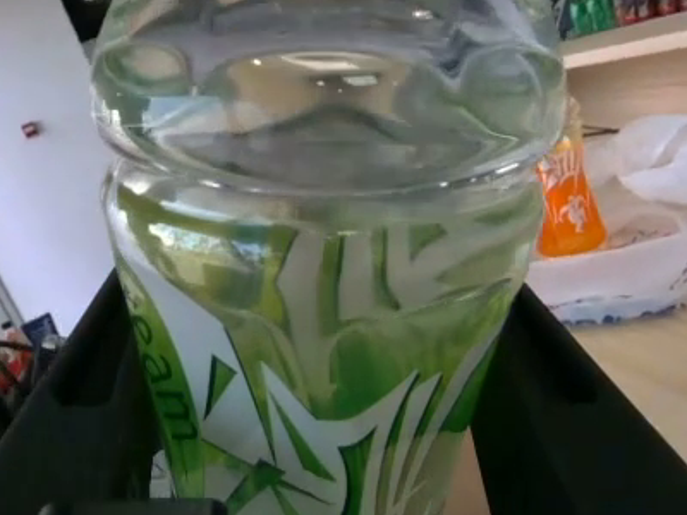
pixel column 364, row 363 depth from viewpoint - 7.8 cm
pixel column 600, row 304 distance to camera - 51.7 cm
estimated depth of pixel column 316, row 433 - 8.1 cm
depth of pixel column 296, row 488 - 8.6 cm
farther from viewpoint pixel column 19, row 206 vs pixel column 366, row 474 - pixel column 19, row 206
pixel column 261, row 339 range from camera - 7.5 cm
